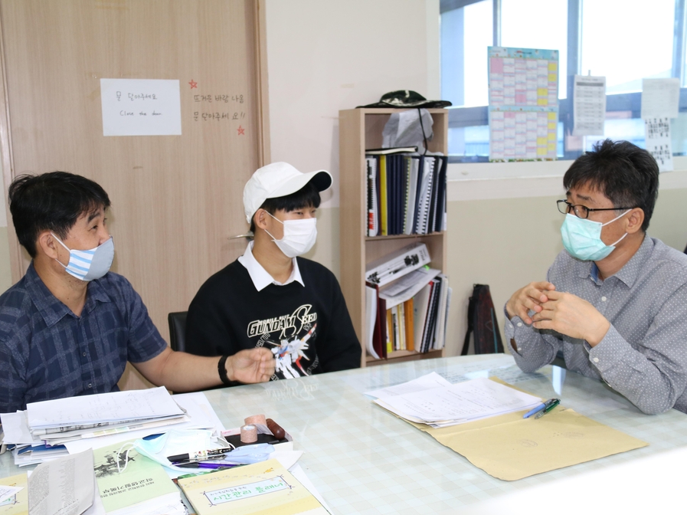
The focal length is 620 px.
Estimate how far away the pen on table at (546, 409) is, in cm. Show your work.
Edge pixels: (534, 418), (559, 398)
Real size ≈ 7.0 cm
Size in pixels = √((559 − 534)² + (418 − 398)²) = 32 px
Depth = focal length × real size ÷ size in pixels = 620 × 7.0 ÷ 32 = 135.6 cm
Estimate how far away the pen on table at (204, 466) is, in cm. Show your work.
Edge pixels: (177, 464), (231, 467)
Real size ≈ 9.9 cm
Size in pixels = √((231 − 177)² + (467 − 464)²) = 54 px
Depth = focal length × real size ÷ size in pixels = 620 × 9.9 ÷ 54 = 113.7 cm
